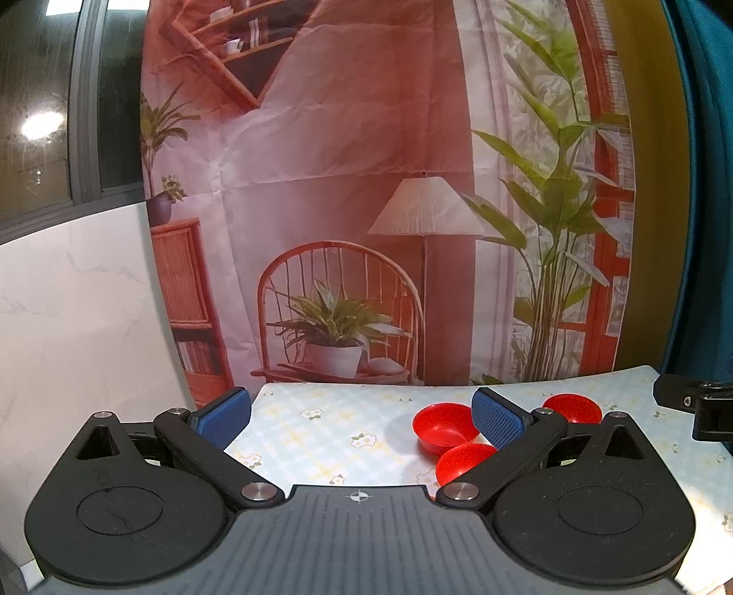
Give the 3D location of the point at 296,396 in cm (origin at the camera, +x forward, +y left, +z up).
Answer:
(72.7, 14.5, -20.3)

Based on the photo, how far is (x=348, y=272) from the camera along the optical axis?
74.1 cm

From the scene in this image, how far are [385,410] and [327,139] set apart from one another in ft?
1.830

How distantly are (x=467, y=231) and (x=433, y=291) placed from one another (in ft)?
0.472

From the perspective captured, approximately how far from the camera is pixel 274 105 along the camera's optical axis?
2.041 feet

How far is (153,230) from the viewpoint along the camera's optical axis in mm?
818

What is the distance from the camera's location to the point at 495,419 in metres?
0.109

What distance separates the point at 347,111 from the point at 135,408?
3.618 ft

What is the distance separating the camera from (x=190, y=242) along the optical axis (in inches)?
31.74

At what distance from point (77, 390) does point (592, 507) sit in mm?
1181

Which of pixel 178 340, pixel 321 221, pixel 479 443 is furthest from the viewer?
pixel 178 340

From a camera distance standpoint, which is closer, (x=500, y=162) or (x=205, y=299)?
(x=500, y=162)

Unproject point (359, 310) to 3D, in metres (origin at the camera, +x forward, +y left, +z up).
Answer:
(0.762, 0.005, -0.013)

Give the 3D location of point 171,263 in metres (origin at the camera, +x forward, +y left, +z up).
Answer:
(0.845, 0.533, 0.115)

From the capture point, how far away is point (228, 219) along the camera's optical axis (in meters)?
0.763

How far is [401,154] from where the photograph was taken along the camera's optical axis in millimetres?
620

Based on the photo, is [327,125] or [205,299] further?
[205,299]

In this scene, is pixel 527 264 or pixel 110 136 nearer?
pixel 527 264

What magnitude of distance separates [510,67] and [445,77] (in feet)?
0.449

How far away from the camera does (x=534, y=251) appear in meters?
0.619

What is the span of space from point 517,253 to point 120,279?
1.089m

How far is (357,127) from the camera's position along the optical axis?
617 mm

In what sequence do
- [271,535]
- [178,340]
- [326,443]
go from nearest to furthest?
1. [271,535]
2. [326,443]
3. [178,340]
